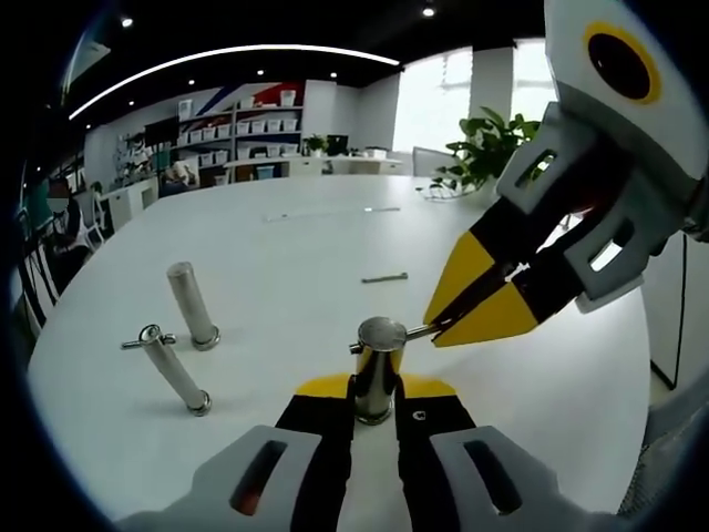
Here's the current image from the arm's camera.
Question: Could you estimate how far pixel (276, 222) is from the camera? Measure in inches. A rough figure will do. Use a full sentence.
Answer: The estimated depth of pixel (276, 222) from the camera is 15 in.

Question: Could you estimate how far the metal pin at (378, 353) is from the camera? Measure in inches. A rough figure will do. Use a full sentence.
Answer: The estimated depth of the metal pin at (378, 353) from the camera is 3 in.

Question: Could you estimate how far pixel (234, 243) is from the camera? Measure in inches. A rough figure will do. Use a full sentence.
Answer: The estimated depth of pixel (234, 243) from the camera is 12 in.

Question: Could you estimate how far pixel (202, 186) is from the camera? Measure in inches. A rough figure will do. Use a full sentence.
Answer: The estimated depth of pixel (202, 186) from the camera is 146 in.

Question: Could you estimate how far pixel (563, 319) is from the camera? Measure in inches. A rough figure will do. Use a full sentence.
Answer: The estimated depth of pixel (563, 319) from the camera is 8 in.

